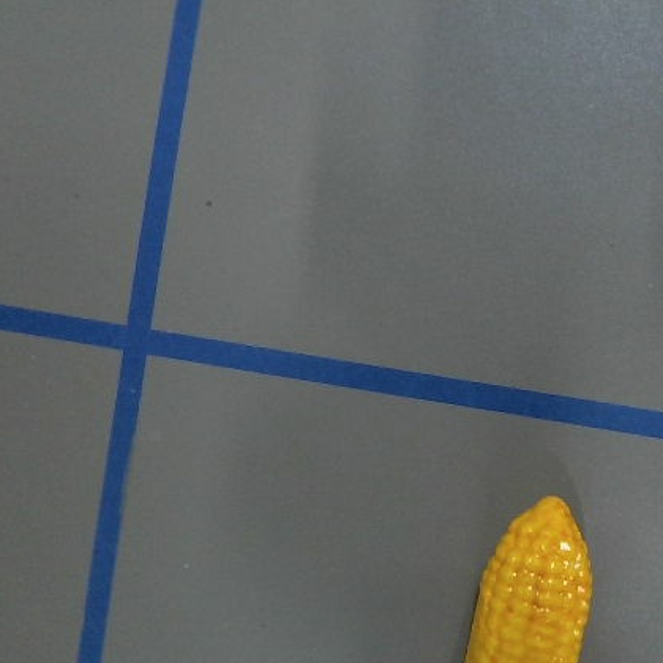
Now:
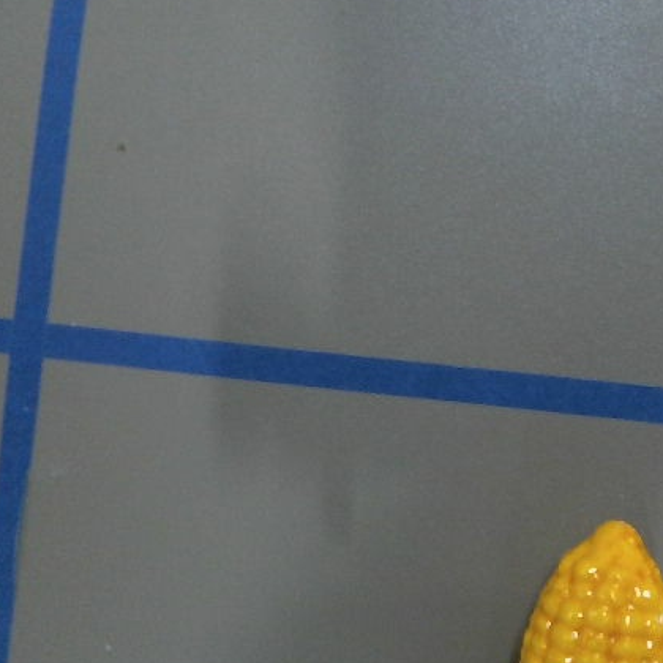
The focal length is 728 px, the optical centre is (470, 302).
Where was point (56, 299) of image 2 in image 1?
[157, 311]
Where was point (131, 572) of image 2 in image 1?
[205, 513]
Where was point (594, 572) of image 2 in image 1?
[532, 531]
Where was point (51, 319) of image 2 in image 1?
[153, 326]
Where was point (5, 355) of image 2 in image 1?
[120, 351]
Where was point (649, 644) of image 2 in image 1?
[565, 582]
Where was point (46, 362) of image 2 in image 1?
[149, 357]
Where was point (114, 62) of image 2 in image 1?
[206, 139]
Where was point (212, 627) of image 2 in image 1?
[261, 556]
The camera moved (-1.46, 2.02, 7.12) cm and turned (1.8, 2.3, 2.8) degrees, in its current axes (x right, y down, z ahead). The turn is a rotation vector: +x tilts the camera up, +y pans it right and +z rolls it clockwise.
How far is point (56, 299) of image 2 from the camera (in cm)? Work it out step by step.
In image 1: (157, 311)
Lens distortion: small
Corrected for the turn = (157, 311) rotated by (-1.8, -2.3, -2.8) degrees = (123, 351)
Disparity in x = 123 - 56 = 67 px
Pixels from centre = 123 - 470 = -347 px
Depth = (focal length × move right - pixels from centre × move ahead) / disparity = (728 × (-1.46) - (-347) × 7.12) / 67 = (-1062.88 - (-2470.64)) / 67 = 1407.76 / 67 = 21.0 cm
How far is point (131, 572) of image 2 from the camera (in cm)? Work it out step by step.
In image 1: (205, 513)
Lens distortion: small
Corrected for the turn = (205, 513) rotated by (-1.8, -2.3, -2.8) degrees = (180, 555)
Disparity in x = 180 - 131 = 49 px
Pixels from centre = 180 - 470 = -290 px
Depth = (focal length × move right - pixels from centre × move ahead) / disparity = (728 × (-1.46) - (-290) × 7.12) / 49 = (-1062.88 - (-2064.8)) / 49 = 1001.92 / 49 = 20.4 cm
